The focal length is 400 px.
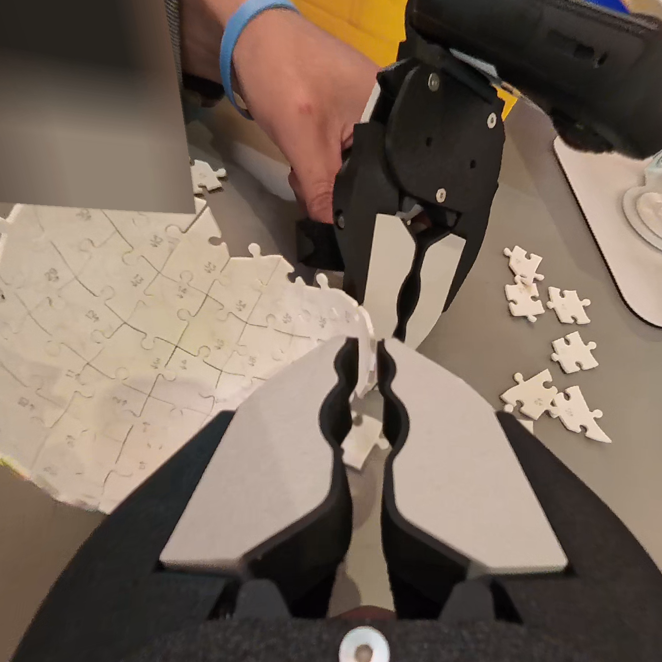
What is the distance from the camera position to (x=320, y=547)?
0.216ft

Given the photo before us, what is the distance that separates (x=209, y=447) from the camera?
0.084 m

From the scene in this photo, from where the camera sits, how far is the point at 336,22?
33.4 cm

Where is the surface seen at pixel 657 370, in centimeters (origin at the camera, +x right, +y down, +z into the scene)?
(23.9, 3.0, 27.2)

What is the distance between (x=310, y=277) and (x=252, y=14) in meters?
0.127

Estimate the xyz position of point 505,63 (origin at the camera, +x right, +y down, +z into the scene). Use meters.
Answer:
(0.059, -0.088, 0.142)

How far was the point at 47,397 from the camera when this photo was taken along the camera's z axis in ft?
0.488

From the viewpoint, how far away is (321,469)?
77 mm

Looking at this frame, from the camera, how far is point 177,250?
7.28 inches

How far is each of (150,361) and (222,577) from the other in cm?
14.1

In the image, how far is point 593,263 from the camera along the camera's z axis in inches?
12.61

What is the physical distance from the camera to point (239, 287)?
195 mm

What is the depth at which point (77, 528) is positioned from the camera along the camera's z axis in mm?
172

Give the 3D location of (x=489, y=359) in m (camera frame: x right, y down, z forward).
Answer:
(0.104, 0.020, 0.253)

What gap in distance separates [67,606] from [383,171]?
0.555 ft
